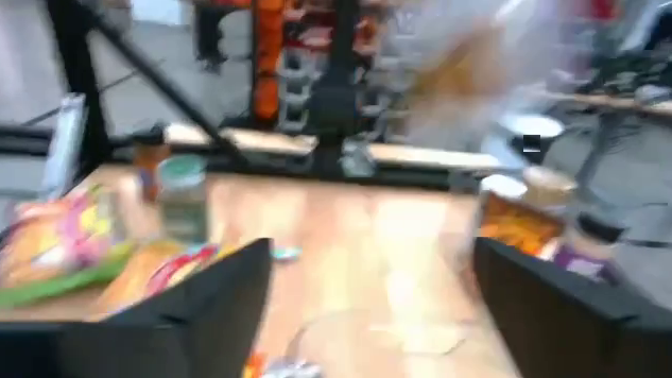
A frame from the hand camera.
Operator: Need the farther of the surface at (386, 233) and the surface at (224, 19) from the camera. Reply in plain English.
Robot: The surface at (224, 19) is more distant.
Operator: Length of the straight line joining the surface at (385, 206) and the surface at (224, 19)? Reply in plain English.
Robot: Just about 92 inches.
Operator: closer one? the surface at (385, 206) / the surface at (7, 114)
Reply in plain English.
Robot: The surface at (385, 206), by the look of it.
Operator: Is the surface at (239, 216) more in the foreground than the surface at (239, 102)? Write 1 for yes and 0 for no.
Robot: 1
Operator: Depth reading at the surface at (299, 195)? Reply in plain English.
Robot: It's about 21 inches away.
